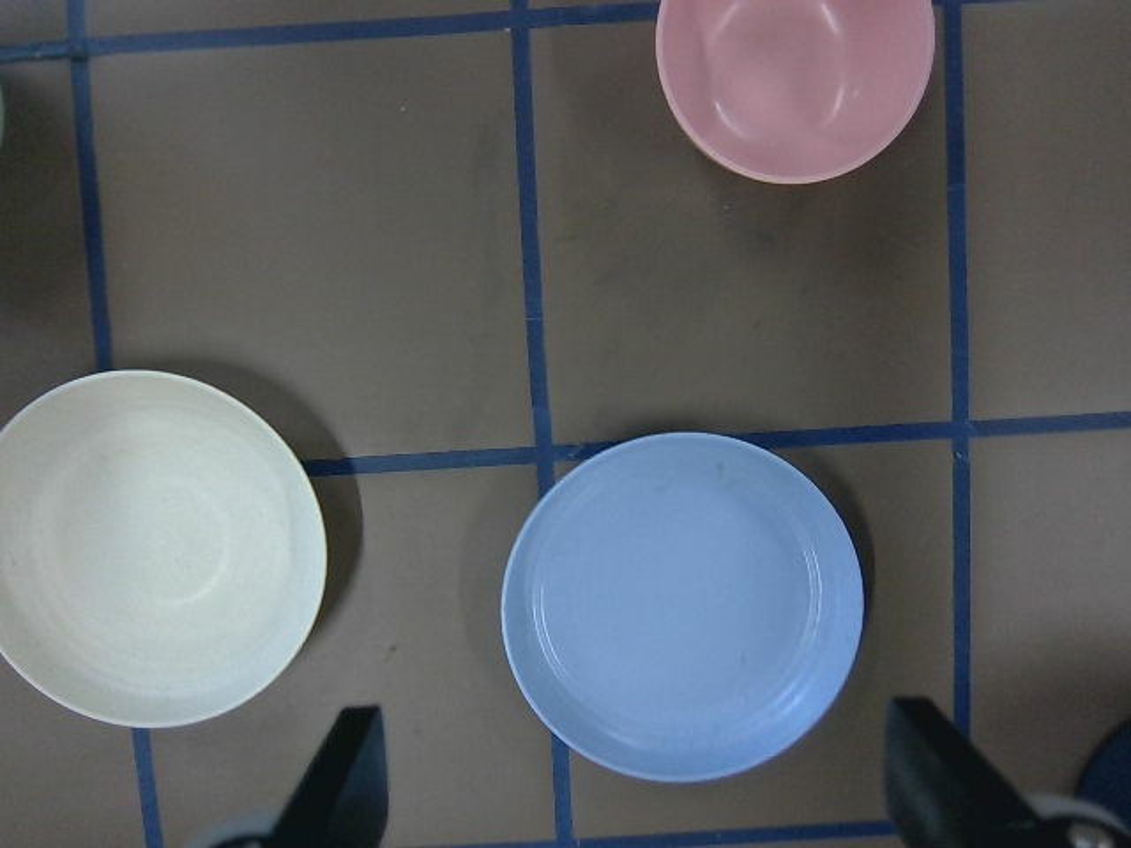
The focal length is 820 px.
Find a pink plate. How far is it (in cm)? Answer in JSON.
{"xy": [787, 89], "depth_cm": 44.9}
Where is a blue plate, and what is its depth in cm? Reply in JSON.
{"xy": [684, 592], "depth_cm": 47.7}
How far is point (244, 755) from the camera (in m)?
0.49
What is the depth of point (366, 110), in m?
0.46
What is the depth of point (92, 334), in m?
0.47
